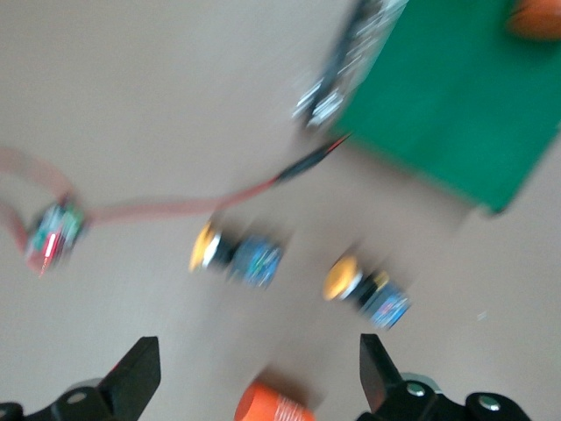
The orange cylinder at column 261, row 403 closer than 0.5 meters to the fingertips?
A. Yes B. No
A
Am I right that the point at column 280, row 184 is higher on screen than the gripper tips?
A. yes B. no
A
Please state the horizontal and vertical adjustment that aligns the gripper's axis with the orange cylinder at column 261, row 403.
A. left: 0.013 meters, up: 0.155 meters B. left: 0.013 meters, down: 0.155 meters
B
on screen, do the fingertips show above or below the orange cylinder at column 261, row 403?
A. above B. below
A
